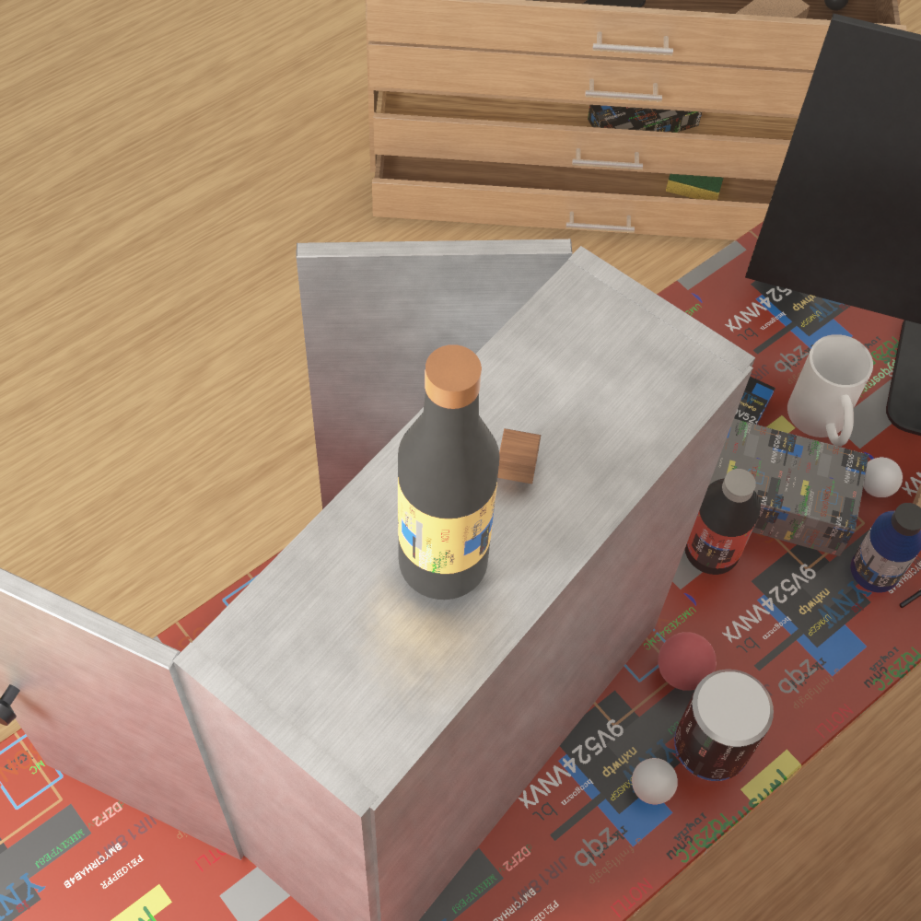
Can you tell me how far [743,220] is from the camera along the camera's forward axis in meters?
2.641

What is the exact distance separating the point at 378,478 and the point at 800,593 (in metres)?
0.652

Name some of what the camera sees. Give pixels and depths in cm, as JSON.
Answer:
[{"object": "ball", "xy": [686, 660], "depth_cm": 138.9}]

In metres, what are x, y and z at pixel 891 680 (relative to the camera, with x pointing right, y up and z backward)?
(0.432, -0.220, -1.445)

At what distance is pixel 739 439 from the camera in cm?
150.8

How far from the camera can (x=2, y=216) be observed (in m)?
2.674

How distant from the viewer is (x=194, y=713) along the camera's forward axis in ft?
3.283

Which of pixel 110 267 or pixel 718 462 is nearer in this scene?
pixel 718 462

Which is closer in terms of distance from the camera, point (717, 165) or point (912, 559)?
point (912, 559)

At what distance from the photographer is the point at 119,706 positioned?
1.060 m

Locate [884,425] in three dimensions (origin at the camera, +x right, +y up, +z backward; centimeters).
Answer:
(46.9, 3.9, -159.6)

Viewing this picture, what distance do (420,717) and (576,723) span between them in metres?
0.518

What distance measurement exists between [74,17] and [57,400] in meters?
0.926

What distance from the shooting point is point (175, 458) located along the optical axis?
7.974 ft

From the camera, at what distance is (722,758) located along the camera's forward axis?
1.325 m

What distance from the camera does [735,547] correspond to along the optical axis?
56.91 inches

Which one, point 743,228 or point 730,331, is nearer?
point 730,331

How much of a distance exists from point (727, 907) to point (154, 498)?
111.0cm
